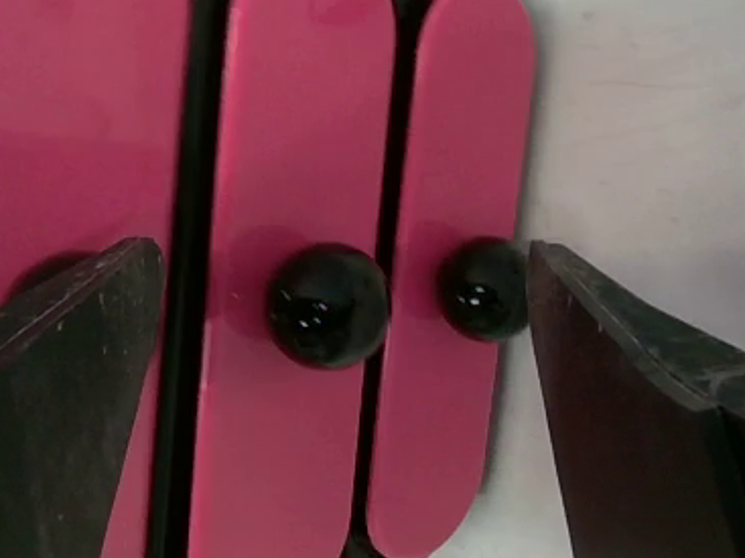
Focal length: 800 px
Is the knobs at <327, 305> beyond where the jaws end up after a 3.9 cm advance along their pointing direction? nope
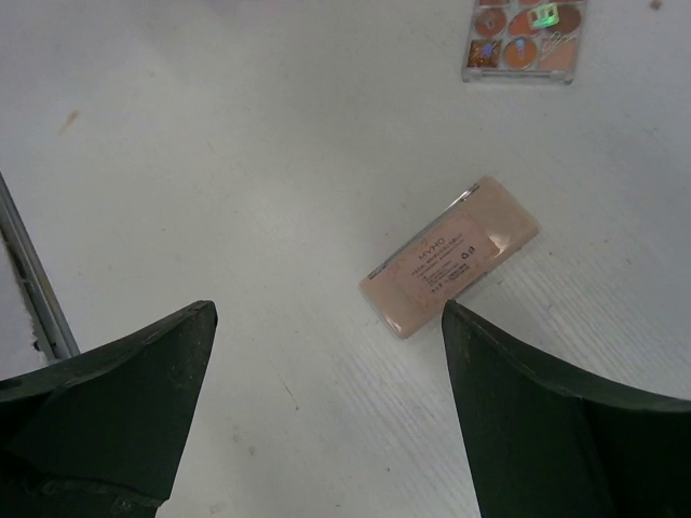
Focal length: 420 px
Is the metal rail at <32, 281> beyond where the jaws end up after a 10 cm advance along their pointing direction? yep
